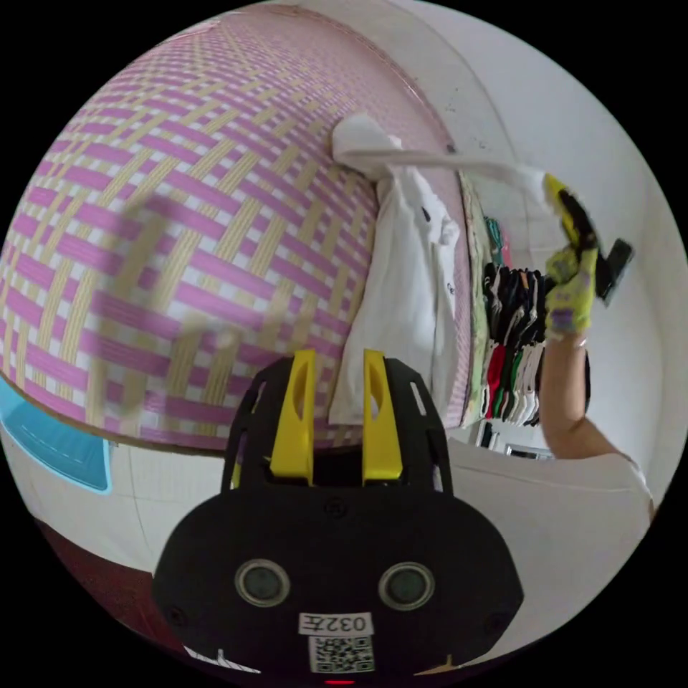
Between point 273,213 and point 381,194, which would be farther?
point 381,194

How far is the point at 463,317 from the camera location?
2.337 feet

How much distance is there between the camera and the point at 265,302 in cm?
16.7

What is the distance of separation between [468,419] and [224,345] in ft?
3.297

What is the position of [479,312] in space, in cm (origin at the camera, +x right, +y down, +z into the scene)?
(67.1, -18.5, 87.1)

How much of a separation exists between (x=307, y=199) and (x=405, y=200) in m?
0.250

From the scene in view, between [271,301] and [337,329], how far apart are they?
0.274ft

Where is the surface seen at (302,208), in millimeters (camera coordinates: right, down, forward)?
(-47, -153, 184)

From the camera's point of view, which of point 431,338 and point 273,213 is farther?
point 431,338

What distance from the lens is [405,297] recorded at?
0.332 m

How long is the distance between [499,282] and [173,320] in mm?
1284

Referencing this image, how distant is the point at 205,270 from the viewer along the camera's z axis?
0.127 m

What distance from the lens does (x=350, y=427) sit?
254 mm

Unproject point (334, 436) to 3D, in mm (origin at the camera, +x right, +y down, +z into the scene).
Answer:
(-13, 107, 235)

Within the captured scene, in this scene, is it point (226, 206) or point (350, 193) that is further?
point (350, 193)

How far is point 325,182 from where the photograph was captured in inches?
7.99

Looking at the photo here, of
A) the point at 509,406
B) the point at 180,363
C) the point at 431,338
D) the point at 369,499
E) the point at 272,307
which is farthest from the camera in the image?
the point at 509,406

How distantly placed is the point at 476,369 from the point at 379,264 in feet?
2.592

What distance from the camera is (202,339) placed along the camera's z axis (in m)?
0.131

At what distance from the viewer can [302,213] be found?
7.26 inches

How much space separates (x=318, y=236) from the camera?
0.666 feet

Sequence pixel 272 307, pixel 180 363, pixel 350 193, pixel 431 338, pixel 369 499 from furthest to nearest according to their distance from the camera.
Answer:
1. pixel 431 338
2. pixel 350 193
3. pixel 272 307
4. pixel 180 363
5. pixel 369 499

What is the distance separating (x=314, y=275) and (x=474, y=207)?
5.511 ft
